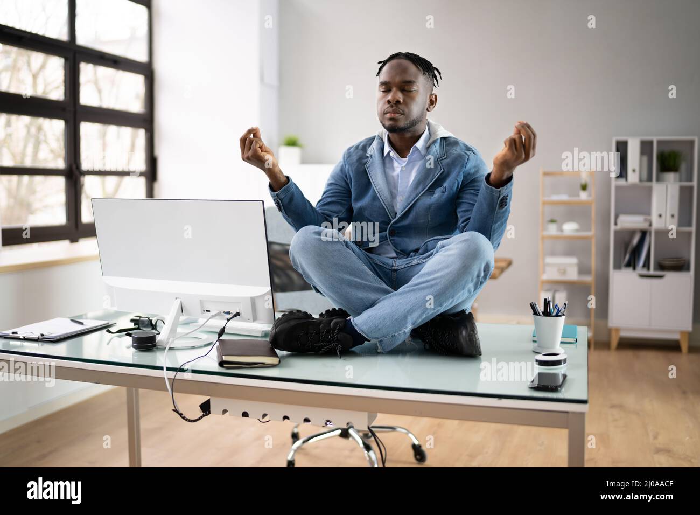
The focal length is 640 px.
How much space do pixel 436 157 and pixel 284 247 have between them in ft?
3.76

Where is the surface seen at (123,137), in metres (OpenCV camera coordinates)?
(-1.56, -0.82, 4.41)

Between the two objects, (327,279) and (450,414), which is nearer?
(450,414)

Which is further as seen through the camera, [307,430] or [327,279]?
[307,430]

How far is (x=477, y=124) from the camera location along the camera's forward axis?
4.82 meters

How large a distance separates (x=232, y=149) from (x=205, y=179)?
0.98 feet

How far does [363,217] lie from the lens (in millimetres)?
2049

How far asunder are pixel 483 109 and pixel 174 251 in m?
3.55

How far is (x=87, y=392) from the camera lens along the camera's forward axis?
126 inches

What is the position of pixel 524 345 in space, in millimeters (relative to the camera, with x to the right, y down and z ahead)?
(478, 240, 1763)

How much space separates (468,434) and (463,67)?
3.03 metres

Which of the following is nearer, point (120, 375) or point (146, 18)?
point (120, 375)

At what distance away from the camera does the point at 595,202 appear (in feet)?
14.9

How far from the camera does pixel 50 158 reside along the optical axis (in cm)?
374

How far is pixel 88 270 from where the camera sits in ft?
10.6

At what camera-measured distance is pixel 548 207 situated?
4.77 m

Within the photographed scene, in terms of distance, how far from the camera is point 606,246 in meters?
4.73

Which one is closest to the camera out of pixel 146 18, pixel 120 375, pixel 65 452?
pixel 120 375

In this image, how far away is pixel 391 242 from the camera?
197 centimetres

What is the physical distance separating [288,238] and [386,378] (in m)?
1.59

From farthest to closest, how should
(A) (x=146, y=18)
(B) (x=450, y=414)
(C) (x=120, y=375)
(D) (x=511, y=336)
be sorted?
(A) (x=146, y=18) > (D) (x=511, y=336) > (C) (x=120, y=375) > (B) (x=450, y=414)

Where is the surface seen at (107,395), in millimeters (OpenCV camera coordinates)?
(-1253, 710, 3314)

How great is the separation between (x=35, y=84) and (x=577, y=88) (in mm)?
3559
